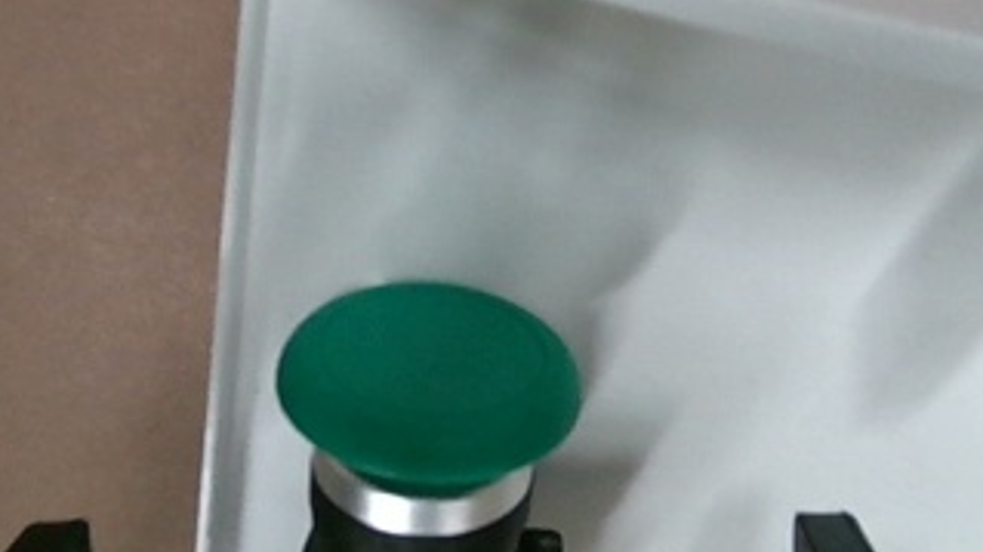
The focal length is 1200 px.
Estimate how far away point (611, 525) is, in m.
0.196
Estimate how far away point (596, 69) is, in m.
0.168
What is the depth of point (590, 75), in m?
0.168
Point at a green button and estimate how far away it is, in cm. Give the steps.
Position in the image: (436, 390)
Edges: (278, 388), (577, 388)
Apparent span = 577 - 278 = 299 px
Physical span ≈ 3.9 cm
Distance from the camera = focal length · physical span / apparent span = 1200 · 3.9 / 299 = 15.7 cm
